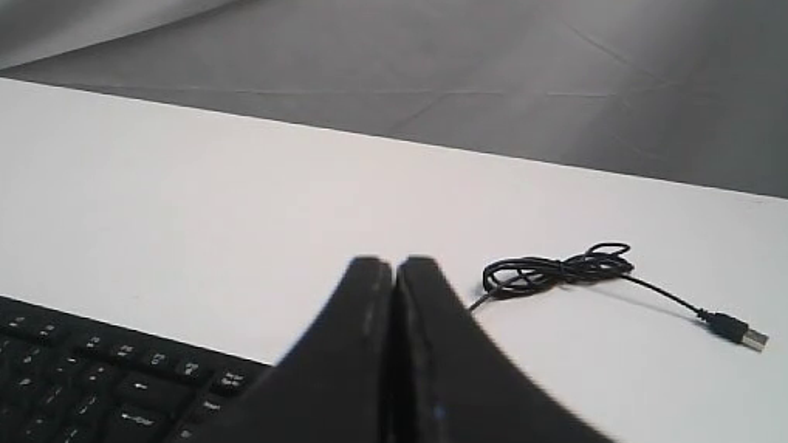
Q1. do i go right to grab the keyboard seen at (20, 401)? Write 1 for yes and 0 for no.
A1. 0

Q2. How far forward, along the gripper's axis, is the keyboard from the tips of the jaws in inches? No need to be exact. Reply in plain English.
A2. The keyboard lies ahead of the gripper tips, along the gripper axis, by 8 inches.

Q3. To aim straight at the keyboard, how far up or down in the end effector's frame should the gripper travel in inches? No need to be exact. Reply in plain English.
A3. In the end effector frame, the vertical misalignment between the approach axis and the keyboard is 7 inches down.

